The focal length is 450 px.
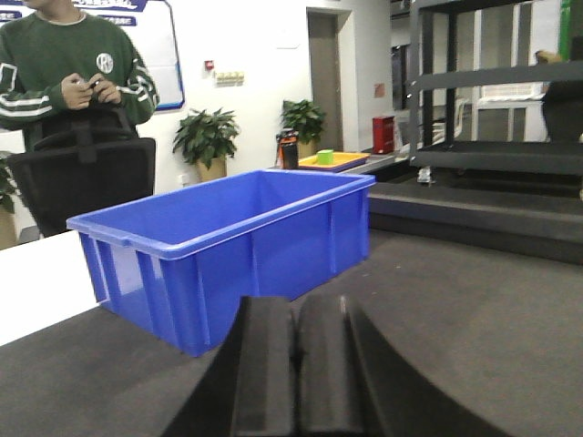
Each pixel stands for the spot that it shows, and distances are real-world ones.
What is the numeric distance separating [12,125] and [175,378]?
1.27m

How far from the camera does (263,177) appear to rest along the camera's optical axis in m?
1.09

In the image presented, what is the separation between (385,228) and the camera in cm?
110.6

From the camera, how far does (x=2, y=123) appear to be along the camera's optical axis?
150.0cm

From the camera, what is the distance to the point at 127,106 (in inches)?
66.43

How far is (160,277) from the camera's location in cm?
62.4

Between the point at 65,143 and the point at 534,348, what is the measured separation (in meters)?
1.52

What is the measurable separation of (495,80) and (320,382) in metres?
1.59

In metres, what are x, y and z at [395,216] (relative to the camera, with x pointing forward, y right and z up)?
(1.073, 0.253, -0.036)

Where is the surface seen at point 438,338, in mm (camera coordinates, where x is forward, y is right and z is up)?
(640, 212, -197)

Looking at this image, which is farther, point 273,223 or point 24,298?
point 24,298

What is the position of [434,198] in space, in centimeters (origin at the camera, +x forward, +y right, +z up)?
(106.0, 34.3, 0.7)

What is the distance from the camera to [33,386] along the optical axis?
64.0 centimetres

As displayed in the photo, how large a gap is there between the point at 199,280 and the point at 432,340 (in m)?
0.34

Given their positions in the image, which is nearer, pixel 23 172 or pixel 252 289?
pixel 252 289

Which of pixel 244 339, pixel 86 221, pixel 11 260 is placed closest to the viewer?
pixel 244 339

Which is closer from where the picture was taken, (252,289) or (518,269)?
(252,289)

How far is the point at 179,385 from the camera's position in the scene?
588 millimetres

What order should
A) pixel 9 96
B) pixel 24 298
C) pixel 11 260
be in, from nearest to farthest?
pixel 24 298
pixel 11 260
pixel 9 96

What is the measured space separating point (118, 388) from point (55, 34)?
1.45 metres

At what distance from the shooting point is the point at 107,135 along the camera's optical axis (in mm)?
1614

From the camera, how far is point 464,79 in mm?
1554

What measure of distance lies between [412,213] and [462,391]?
0.55m
